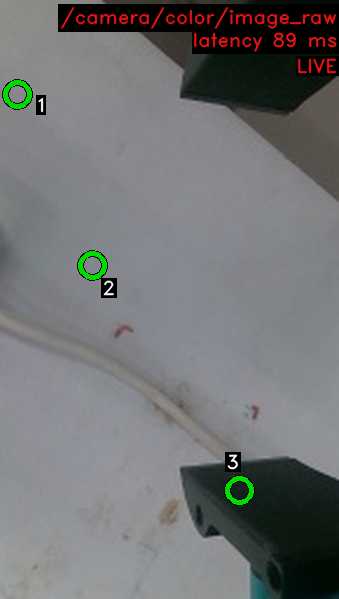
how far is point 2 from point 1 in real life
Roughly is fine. 97 millimetres
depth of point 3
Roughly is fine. 92 millimetres
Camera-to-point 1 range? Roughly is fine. 280 millimetres
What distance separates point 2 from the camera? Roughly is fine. 288 millimetres
